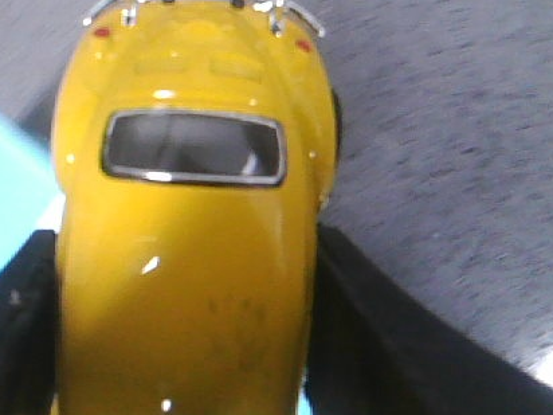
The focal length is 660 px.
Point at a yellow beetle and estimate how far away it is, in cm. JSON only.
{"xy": [196, 132], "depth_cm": 9.0}
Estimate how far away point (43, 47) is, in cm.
38.2
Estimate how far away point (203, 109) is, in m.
0.091
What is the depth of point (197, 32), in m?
0.103
